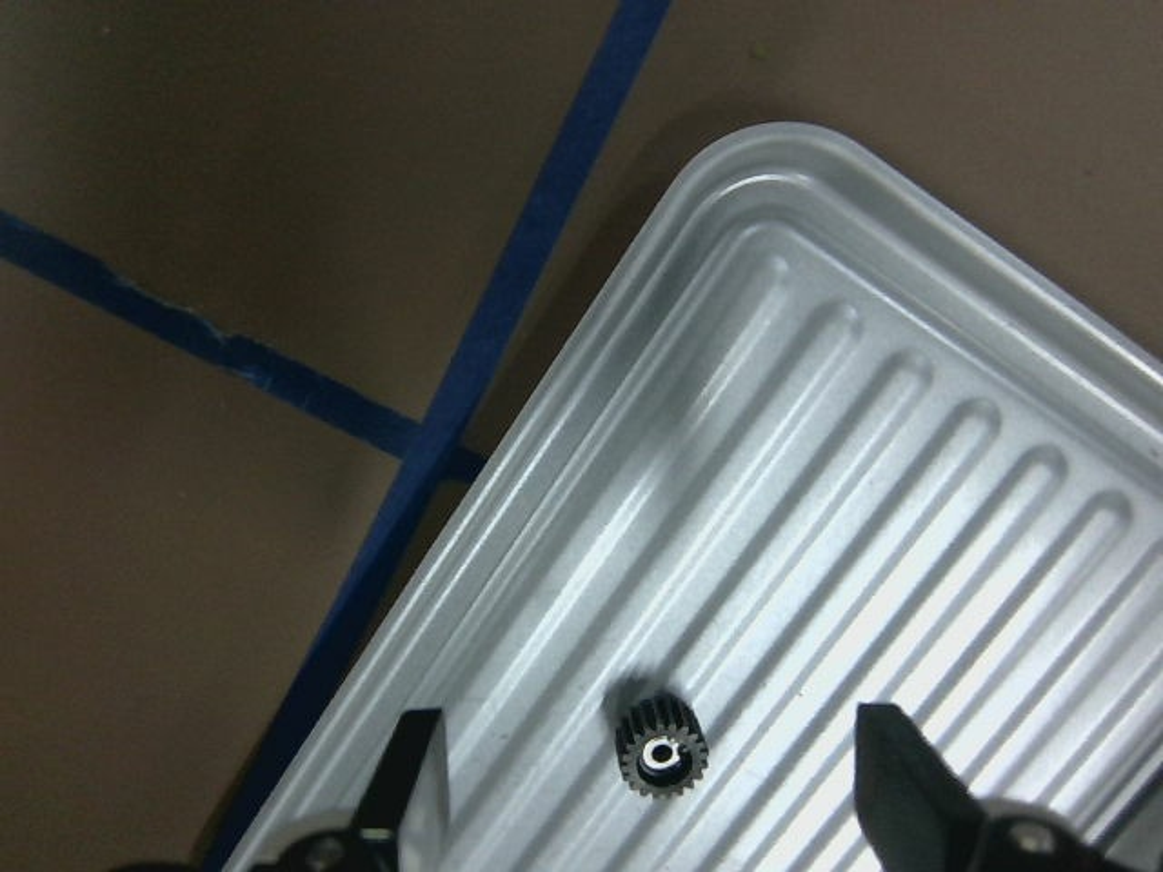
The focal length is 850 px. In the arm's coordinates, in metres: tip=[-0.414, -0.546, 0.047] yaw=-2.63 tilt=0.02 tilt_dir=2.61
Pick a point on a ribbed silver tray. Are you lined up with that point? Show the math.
Ribbed silver tray: pixel (873, 507)
Going straight down, the gripper lands at: (631, 647)
Gap right in the picture ≈ 0.058 m
Gap up in the picture ≈ 0.034 m
Picture right, in the arm's axes = (cos(yaw), sin(yaw)) = (cos(-2.63), sin(-2.63)) = (-0.872, -0.490)
Picture up, in the arm's axes = (-sin(yaw), cos(yaw)) = (0.490, -0.872)
Move = gap right × picture right + gap up × picture up = 0.058 × (-0.872, -0.490) + 0.034 × (0.490, -0.872) = (-0.034, -0.058) m
Goal = tip + move = (-0.414, -0.546) + (-0.034, -0.058) = (-0.448, -0.604) m
Distance to move = √((-0.034)² + (-0.058)²) = 0.067 m
Lined up (within 0.02 m)? 0.067 ≥ 0.02, so no
